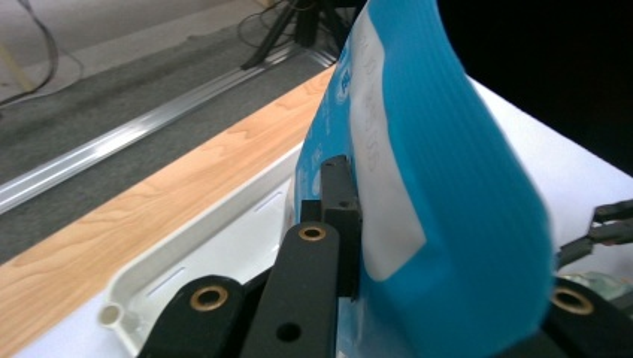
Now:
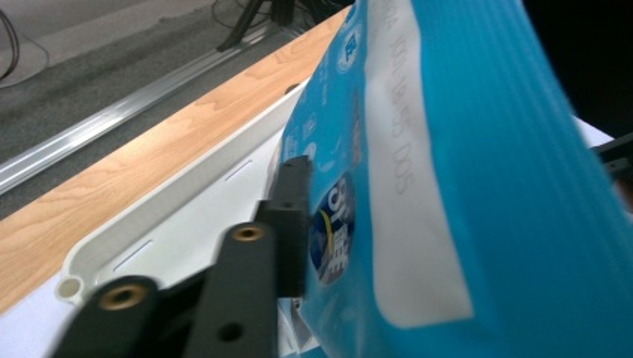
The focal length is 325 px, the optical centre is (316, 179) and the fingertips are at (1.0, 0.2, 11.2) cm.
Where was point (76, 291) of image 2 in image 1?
[116, 318]
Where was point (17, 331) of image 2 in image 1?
[56, 354]
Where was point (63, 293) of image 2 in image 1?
[104, 319]
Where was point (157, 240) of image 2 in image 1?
[189, 268]
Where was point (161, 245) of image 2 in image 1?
[193, 272]
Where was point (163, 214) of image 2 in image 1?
[196, 242]
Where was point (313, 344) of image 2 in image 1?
out of view
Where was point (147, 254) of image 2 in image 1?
[179, 281]
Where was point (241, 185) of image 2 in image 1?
[269, 216]
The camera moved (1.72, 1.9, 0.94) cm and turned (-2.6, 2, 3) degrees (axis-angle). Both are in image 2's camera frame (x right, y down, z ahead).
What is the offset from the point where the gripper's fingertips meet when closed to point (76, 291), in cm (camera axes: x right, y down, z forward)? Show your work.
In image 1: (116, 318)
Lens distortion: small
Without the rotation = (116, 318) rotated by (2.6, -2, -3) degrees = (111, 314)
Disparity in x = 111 - 76 = 35 px
Pixels from centre = 111 - 316 = -205 px
Depth = (focal length * move right - pixels from centre * move ahead) / disparity = (325 * 1.72 - (-205) * 0.94) / 35 = (559 - (-192.7)) / 35 = 751.7 / 35 = 21.5 cm
Right of the camera ≈ -16.0 cm
Down from the camera ≈ 7.5 cm
Offset = (right, down, depth) - fingertips = (-16.0, 7.5, 21.5) - (1.0, 0.2, 11.2) = (-17.0, 7.3, 10.3) cm
Would the fingertips close on that exact spot? no
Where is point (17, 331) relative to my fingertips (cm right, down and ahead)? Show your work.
In image 1: (56, 354)
Lens distortion: small
Without the rotation = (56, 354) rotated by (2.6, -2, -3) degrees = (53, 354)
Disparity in x = 53 - 17 = 36 px
Pixels from centre = 53 - 316 = -263 px
Depth = (focal length * move right - pixels from centre * move ahead) / disparity = (325 * 1.72 - (-263) * 0.94) / 36 = (559 - (-247.22)) / 36 = 806.22 / 36 = 22.4 cm
Right of the camera ≈ -20.7 cm
Down from the camera ≈ 10.6 cm
Offset = (right, down, depth) - fingertips = (-20.7, 10.6, 22.4) - (1.0, 0.2, 11.2) = (-21.7, 10.4, 11.2) cm
Would the fingertips close on that exact spot? no
